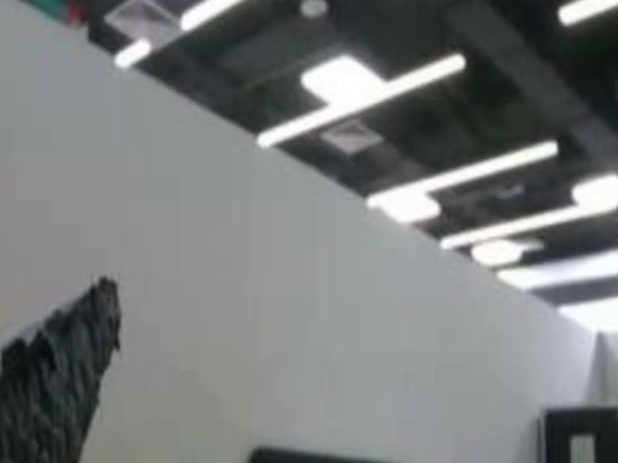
Q1. Is it point (489,390) or point (580,158) that's farther from the camera?
A1. Point (580,158).

Q2. Checking: how far is point (489,390) from point (12,38)?
A2. 396 cm.

Q3. What's farther from the viewpoint: point (22,141) or point (275,173)?
A3. Point (275,173).

Q4. Please verify whether the lens is less than 200 cm from point (348,424).
A4. No.

Q5. What's the distance to point (580,274) from the camera position?
A5. 788 cm.

Q6. How far away does point (12,38) sit from the point where this was shot?
A6. 314 cm.

Q7. Tell me how far it is between point (275,173) and point (22,141).
A7. 145 cm.

